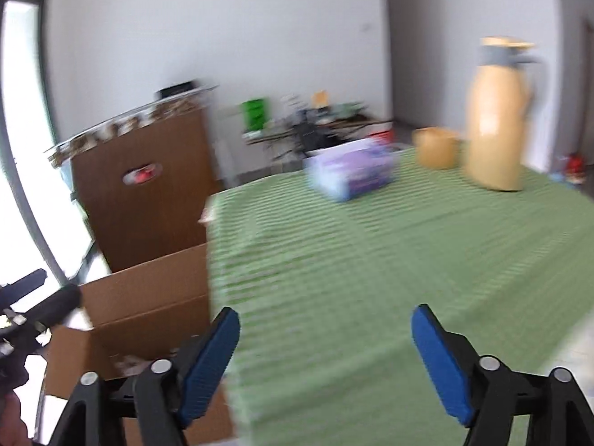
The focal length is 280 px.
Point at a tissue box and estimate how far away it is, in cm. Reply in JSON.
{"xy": [346, 171], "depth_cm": 45.4}
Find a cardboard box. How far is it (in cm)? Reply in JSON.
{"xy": [144, 310], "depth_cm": 38.9}
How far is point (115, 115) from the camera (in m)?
1.71
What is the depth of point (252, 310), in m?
0.29
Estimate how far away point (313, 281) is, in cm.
32.5
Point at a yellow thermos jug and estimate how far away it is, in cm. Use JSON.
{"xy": [499, 98], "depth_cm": 40.1}
